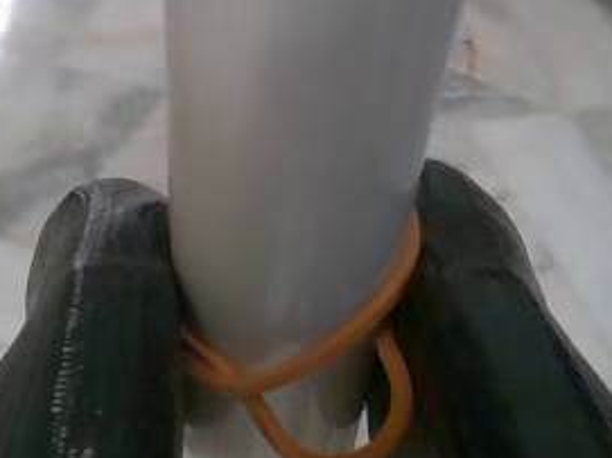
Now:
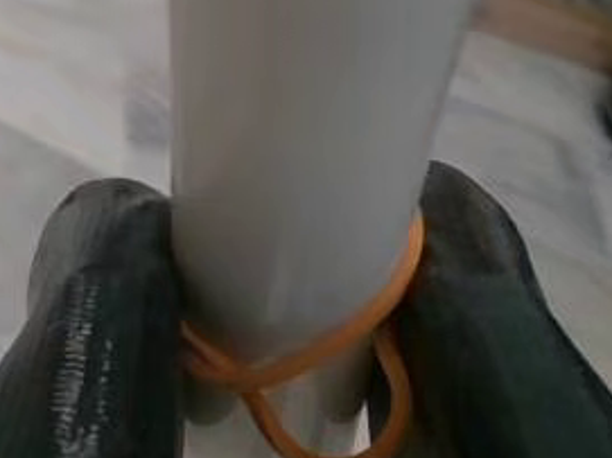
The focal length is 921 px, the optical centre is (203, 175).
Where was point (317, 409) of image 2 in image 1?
on the gripper
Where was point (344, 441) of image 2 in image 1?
on the gripper
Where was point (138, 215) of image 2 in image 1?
on the gripper
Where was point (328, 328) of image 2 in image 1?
on the gripper
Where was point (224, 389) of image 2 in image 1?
on the gripper
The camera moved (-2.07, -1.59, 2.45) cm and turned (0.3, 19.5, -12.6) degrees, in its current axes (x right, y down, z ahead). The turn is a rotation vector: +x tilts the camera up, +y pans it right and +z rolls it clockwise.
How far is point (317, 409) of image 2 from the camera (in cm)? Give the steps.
Match in image 1: it moves with the camera, so can't triangulate
Depth ≈ 8.2 cm
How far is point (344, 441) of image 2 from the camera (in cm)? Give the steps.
Match in image 1: it moves with the camera, so can't triangulate
Depth ≈ 8.7 cm
